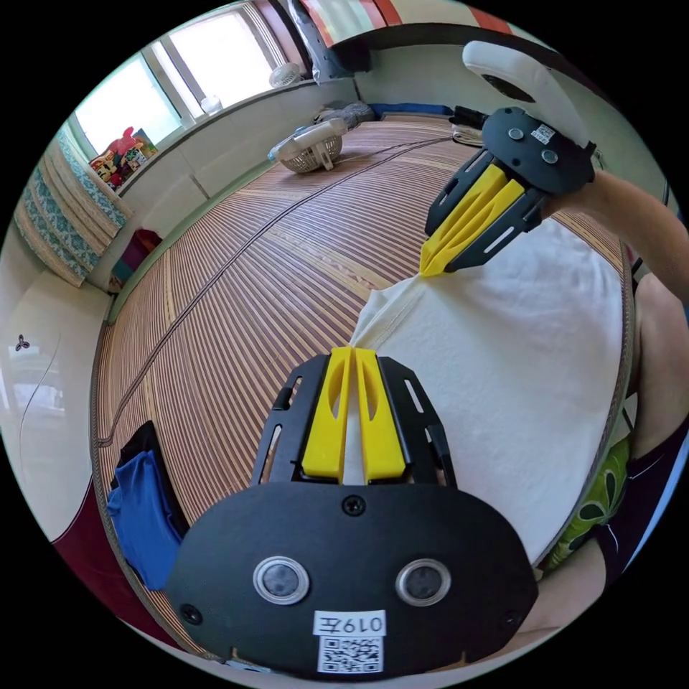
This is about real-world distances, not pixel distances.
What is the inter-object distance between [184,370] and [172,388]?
52mm

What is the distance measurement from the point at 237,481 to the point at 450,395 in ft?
0.955

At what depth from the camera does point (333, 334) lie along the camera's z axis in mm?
261

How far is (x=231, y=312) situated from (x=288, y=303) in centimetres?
13.5

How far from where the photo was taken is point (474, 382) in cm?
19.2

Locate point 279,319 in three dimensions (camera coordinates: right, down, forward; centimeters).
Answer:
(-10.5, -4.9, 29.6)

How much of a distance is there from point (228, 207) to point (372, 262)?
878mm

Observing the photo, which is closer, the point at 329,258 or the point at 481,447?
the point at 481,447

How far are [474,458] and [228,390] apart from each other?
33.5 centimetres

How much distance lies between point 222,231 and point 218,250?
0.142 meters

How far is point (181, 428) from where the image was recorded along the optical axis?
27.5 centimetres

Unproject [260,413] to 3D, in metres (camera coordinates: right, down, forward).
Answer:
(-0.117, 0.082, 0.246)

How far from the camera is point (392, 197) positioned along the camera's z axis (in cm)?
37.2

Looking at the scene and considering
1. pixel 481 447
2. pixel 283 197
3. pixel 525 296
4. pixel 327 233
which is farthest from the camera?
pixel 283 197

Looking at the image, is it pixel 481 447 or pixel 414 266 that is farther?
pixel 414 266

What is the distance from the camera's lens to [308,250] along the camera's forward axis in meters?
0.347

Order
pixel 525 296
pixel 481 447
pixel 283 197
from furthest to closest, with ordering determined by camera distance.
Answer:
pixel 283 197 → pixel 525 296 → pixel 481 447

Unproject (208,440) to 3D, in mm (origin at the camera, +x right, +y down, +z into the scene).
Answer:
(-217, 139, 251)

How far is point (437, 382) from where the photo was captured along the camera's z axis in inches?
8.11

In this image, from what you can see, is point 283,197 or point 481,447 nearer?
point 481,447

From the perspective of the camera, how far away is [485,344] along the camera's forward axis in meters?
0.204

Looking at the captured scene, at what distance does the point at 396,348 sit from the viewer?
0.768ft

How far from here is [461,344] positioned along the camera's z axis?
0.687 feet
